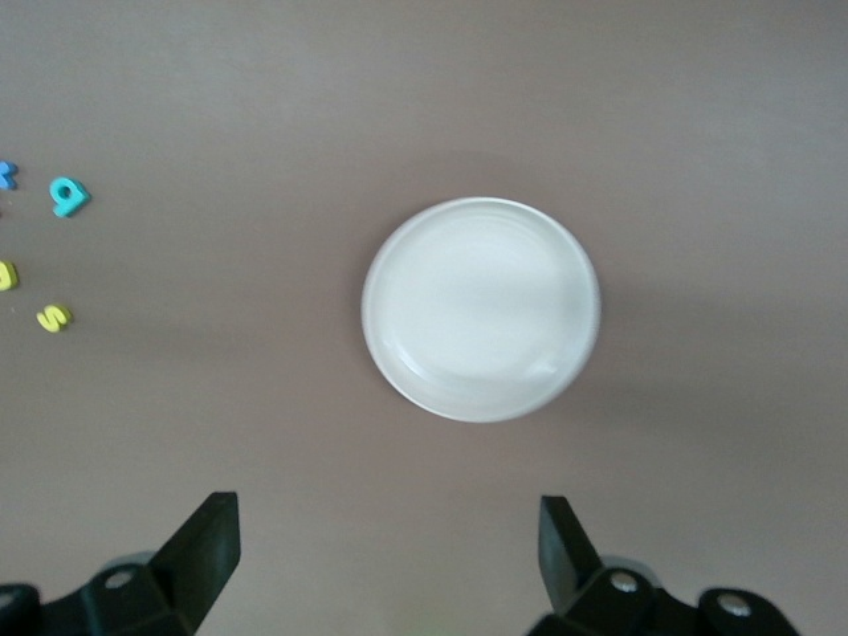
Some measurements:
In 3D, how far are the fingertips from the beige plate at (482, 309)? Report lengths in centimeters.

30.6

